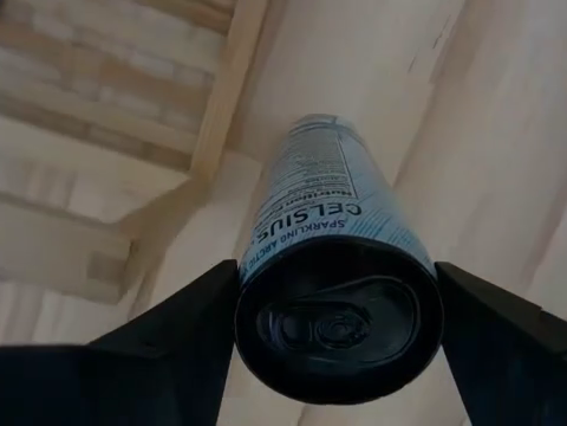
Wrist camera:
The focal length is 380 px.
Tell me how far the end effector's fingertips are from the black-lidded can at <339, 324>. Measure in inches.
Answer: 0.5 in
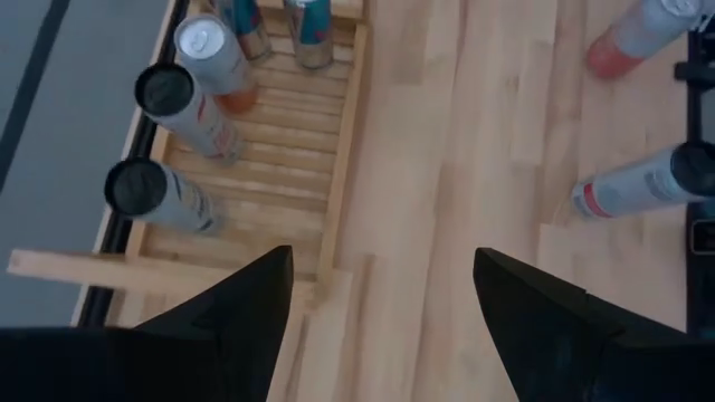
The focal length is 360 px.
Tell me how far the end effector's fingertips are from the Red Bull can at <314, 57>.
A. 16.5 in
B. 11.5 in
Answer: A
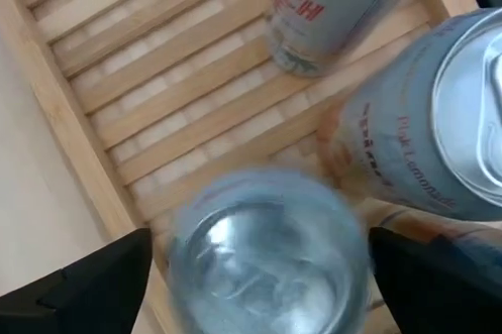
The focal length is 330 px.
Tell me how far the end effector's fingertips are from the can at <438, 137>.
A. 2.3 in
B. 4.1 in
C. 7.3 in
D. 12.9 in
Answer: A
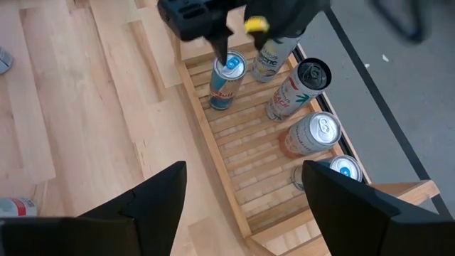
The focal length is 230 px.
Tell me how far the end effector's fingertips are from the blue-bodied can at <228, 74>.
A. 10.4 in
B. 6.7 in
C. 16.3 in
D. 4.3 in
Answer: A
